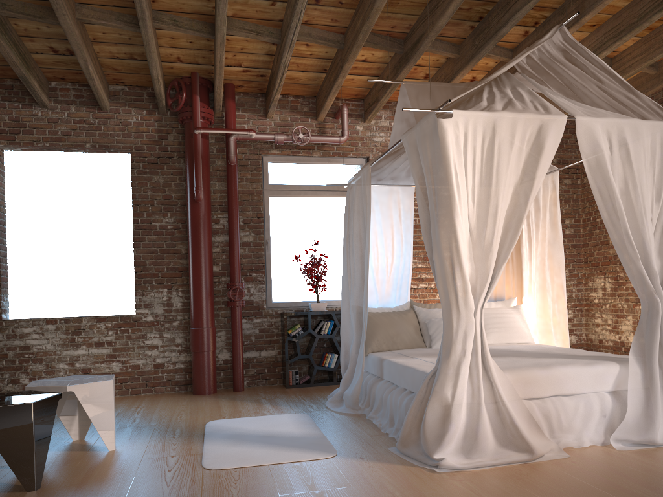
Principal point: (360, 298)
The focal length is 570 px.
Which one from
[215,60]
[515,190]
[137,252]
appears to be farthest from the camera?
[137,252]

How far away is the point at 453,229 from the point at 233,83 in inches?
157

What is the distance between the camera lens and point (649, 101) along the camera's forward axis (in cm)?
380

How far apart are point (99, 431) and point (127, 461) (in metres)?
0.37

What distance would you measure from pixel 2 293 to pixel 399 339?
4.16 m

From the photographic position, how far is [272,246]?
670 centimetres

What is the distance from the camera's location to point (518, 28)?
536 centimetres

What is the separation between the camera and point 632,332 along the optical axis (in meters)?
6.80

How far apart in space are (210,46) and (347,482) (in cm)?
433

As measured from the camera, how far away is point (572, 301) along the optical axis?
25.0ft

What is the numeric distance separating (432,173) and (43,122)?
15.2 ft

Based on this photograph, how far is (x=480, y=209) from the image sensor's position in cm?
348

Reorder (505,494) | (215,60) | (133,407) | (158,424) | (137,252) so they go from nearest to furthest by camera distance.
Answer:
1. (505,494)
2. (158,424)
3. (215,60)
4. (133,407)
5. (137,252)

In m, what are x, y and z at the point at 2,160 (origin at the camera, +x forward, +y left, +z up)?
(6.05, 3.80, 1.46)

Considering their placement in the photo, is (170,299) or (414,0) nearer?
(414,0)

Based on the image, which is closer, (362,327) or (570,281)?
(362,327)

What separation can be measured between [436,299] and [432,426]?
152 inches

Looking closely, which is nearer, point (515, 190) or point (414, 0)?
point (515, 190)

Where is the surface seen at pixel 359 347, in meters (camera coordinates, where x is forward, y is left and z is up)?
(5.20, 0.01, -0.45)

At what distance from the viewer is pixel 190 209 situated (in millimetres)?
6117

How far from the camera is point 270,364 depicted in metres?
6.60

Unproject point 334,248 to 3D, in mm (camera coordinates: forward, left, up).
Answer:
(6893, 311, 600)

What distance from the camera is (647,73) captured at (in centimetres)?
638
